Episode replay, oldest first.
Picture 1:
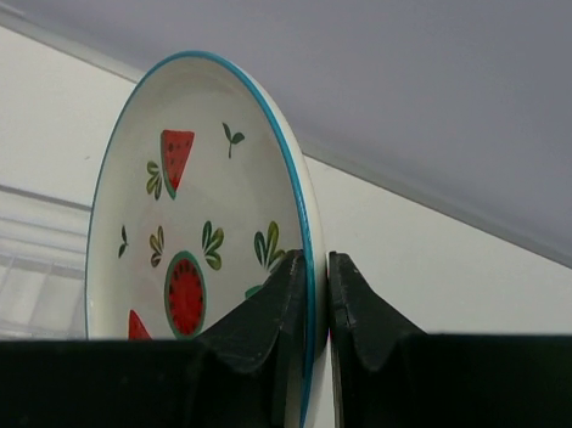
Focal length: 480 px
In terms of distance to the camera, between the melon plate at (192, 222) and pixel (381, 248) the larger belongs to pixel (381, 248).
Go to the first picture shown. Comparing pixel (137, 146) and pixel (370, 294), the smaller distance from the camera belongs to pixel (370, 294).
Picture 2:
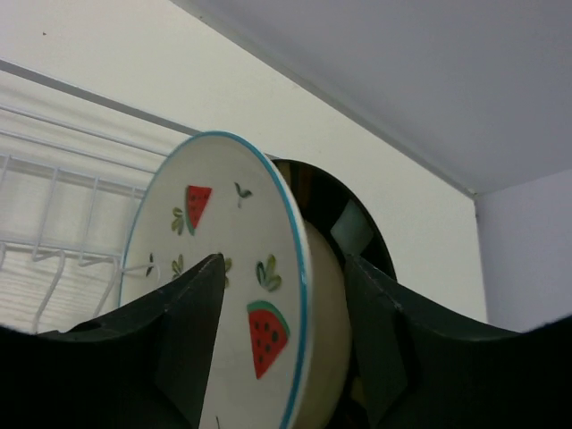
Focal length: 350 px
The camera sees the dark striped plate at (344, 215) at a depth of 0.19 m.
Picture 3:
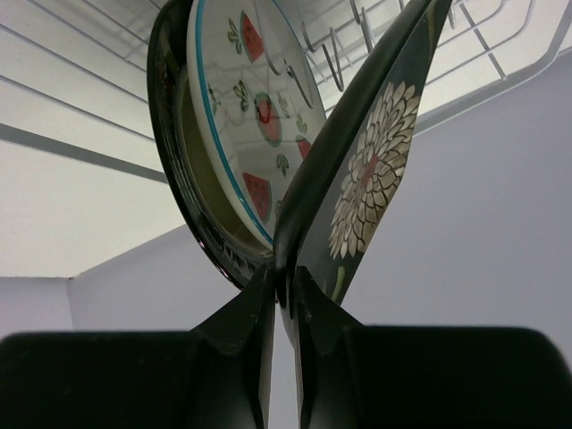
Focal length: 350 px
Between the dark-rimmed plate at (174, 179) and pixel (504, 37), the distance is 0.49 m.
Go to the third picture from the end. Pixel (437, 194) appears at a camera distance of 0.71 m.
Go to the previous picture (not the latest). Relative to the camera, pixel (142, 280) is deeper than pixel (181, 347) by 0.18 m.
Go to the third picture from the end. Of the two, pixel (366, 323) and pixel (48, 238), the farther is pixel (48, 238).
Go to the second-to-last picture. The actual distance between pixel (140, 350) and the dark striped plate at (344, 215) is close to 0.14 m.
